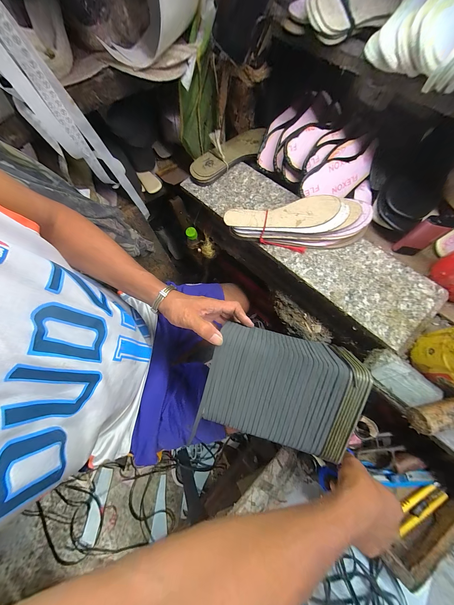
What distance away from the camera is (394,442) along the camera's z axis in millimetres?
392

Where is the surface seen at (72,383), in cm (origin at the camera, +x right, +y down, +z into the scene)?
(-20.1, 10.6, 26.4)

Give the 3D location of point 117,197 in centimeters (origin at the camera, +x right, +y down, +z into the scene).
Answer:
(-34.0, -32.6, 63.0)

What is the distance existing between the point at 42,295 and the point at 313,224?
0.432 metres

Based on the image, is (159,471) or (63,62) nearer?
(63,62)

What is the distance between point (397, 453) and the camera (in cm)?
38.9

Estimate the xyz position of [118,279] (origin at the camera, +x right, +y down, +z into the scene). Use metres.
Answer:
(-0.187, -0.039, 0.348)

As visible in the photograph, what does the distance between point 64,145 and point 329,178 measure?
542 millimetres

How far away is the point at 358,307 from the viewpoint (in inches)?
14.36

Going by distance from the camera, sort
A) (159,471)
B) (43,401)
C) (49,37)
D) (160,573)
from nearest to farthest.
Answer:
(160,573)
(43,401)
(49,37)
(159,471)

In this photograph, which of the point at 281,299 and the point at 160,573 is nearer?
the point at 160,573

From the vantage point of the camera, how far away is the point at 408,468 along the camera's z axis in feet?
1.253

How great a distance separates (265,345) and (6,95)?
0.595 m

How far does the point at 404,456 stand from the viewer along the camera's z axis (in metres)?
0.386

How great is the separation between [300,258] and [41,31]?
2.050 feet

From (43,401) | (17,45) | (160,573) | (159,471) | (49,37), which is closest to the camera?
(160,573)

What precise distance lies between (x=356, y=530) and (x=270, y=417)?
0.143 m

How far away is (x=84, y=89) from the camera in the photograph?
1.346ft

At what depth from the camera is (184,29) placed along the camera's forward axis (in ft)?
1.427

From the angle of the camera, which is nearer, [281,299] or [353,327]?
[353,327]

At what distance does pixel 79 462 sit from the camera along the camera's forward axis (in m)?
0.300

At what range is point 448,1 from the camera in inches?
10.13

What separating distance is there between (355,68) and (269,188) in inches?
8.50
